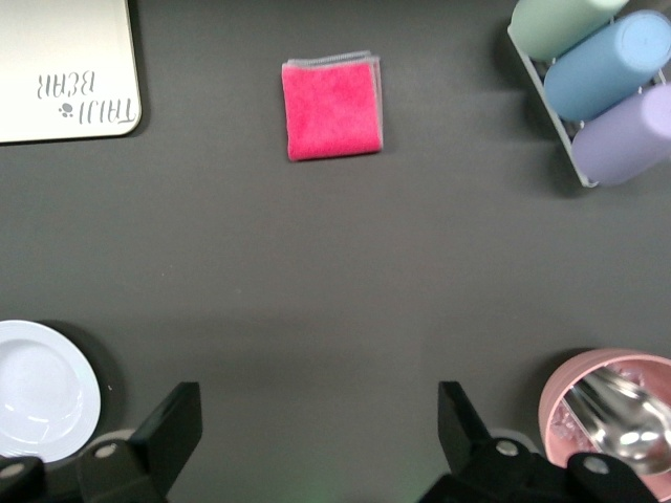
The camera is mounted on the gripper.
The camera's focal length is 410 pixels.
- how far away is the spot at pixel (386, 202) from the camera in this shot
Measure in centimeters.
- The z-distance from the camera to the spot at pixel (386, 202) is 53.5 centimeters.
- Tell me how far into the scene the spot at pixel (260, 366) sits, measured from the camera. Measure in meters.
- In this image, the depth of the spot at pixel (260, 366) is roughly 0.583 meters.
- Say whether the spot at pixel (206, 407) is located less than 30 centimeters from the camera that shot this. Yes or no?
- No.
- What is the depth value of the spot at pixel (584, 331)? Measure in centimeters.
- Measured from the camera, the spot at pixel (584, 331) is 54.5 centimeters away.
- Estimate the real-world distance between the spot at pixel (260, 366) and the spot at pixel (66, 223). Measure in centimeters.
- Going straight from the spot at pixel (260, 366) to the spot at pixel (66, 223) covers 34.2 centimeters.
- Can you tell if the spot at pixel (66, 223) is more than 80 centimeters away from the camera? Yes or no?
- No.
